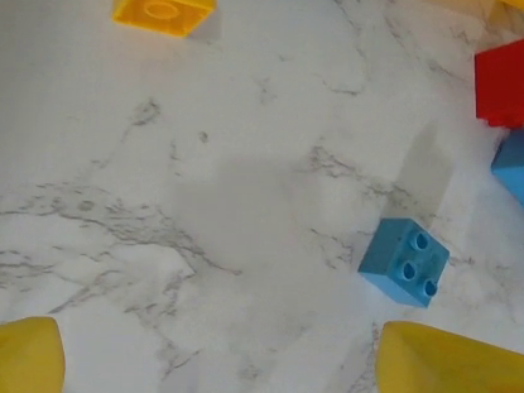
Query: Which way must the red lego @ (518,76) move to reach the blue brick @ (403,262), left or right? Return JSON.
Result: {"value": "left"}
Query: If the gripper moves 300 millimetres forward, will its fingertips undershoot the blue brick @ (403,262)? Return JSON.
Result: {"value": false}
Query: As seen in the frame, should the blue brick @ (403,262) be carried up or down to reach the red lego @ (518,76)? Return JSON.
Result: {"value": "up"}
Query: Moving forward 80 millimetres, would the gripper's fingertips stop short of the red lego @ (518,76)? Return JSON.
Result: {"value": true}
